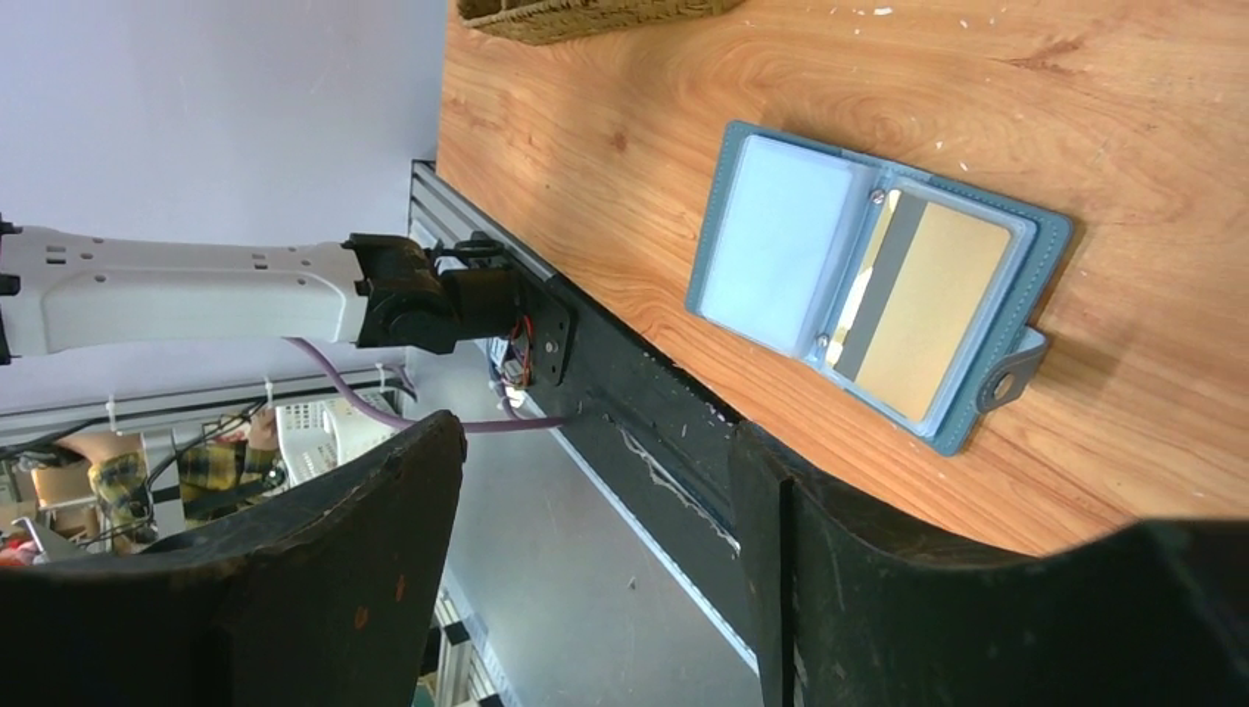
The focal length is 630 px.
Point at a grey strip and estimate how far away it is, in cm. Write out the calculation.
Position in the image: (908, 212)
Edge pixels: (844, 375), (914, 197)
Size in pixels = sqrt((914 - 844)^2 + (375 - 197)^2) = 191 px
Physical size ≈ 8.3 cm
Depth = focal length * physical size / size in pixels = 630 * 8.3 / 191 = 27.4 cm
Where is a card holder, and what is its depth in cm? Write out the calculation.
Position in the image: (874, 265)
Edge pixels: (700, 239), (1044, 347)
Size in pixels = sqrt((1044 - 700)^2 + (347 - 239)^2) = 361 px
Physical size ≈ 16.1 cm
Depth = focal length * physical size / size in pixels = 630 * 16.1 / 361 = 28.1 cm
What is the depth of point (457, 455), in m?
0.14
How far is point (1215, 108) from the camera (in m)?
0.19
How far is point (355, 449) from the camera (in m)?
0.89
